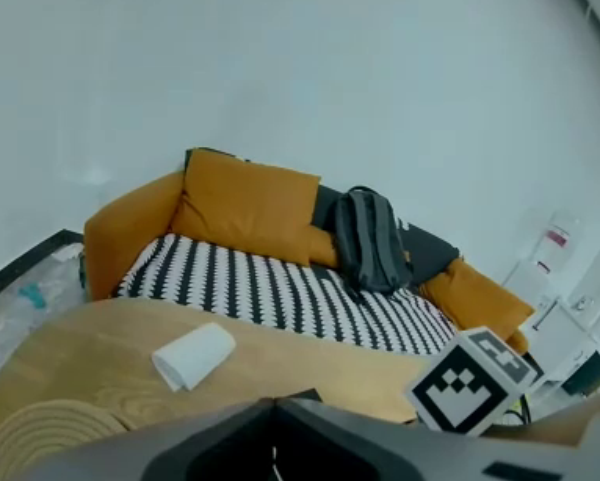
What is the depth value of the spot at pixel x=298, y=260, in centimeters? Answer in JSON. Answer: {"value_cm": 89.6}
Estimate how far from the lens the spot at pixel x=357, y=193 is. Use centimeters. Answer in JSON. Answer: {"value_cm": 106.0}
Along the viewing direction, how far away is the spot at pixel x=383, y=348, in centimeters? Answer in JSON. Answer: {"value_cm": 67.6}
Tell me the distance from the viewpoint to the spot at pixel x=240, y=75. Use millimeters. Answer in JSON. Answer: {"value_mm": 903}
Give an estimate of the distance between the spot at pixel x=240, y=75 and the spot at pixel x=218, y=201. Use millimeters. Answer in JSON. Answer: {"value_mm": 563}
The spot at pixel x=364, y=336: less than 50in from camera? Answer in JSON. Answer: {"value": true}
